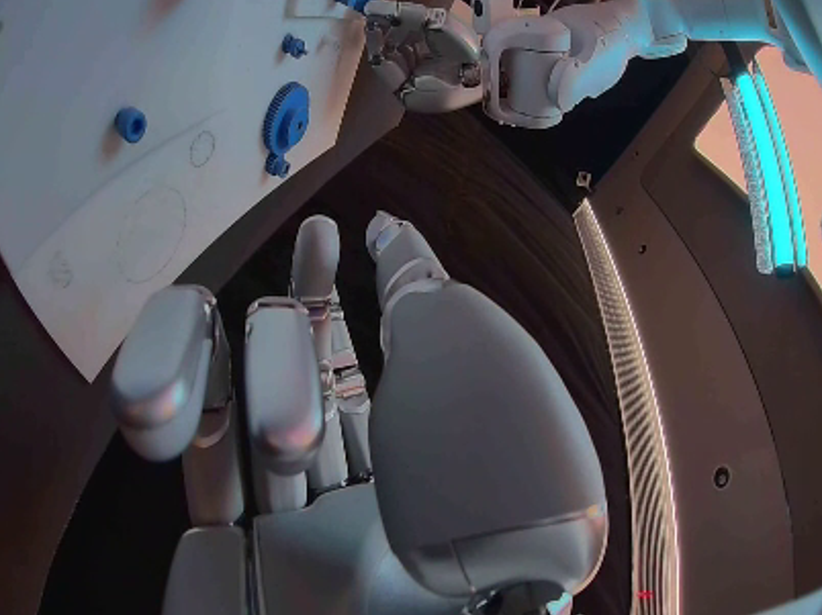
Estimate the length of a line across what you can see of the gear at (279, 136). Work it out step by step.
Physical span: about 8.2 cm
Opposite edges: (265, 173), (301, 83)
Apparent span = sqrt((301 - 265)^2 + (173 - 83)^2) = 97 px
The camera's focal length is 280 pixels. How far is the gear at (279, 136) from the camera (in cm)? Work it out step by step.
Distance = focal length * physical span / apparent span = 280 * 8.2 / 97 = 23.7 cm
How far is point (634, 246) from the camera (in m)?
1.558
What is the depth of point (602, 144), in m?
2.162
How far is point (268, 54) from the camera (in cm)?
16.7
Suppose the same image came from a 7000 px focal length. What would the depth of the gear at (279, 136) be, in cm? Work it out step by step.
Distance = focal length * physical span / apparent span = 7000 * 8.2 / 97 = 591.8 cm
